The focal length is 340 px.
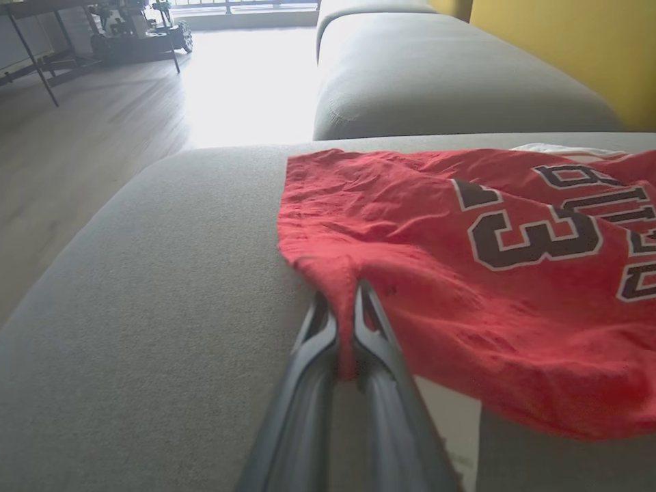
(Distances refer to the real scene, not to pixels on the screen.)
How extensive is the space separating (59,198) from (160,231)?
1.053 metres

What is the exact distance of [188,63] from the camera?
2.190m

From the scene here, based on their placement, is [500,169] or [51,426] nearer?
[51,426]

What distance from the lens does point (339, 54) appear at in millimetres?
833

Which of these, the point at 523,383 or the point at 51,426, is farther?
the point at 51,426

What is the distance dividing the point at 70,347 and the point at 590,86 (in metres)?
0.942

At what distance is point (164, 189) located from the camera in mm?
361

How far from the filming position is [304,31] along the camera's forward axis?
9.213ft

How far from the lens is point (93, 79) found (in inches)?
80.45

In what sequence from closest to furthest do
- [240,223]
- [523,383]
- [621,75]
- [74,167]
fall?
1. [523,383]
2. [240,223]
3. [621,75]
4. [74,167]

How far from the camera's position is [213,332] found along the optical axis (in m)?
0.213

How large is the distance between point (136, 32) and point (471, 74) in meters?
2.601

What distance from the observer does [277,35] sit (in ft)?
8.982

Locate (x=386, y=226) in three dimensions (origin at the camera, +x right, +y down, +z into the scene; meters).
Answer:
(0.042, -0.014, 0.241)

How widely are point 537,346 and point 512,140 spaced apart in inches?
12.04

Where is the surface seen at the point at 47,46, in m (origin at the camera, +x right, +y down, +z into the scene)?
(-1.773, -1.257, 2.048)

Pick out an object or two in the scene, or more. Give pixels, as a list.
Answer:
- pinched red cloth (345, 273)

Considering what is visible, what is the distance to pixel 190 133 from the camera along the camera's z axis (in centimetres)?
138.7
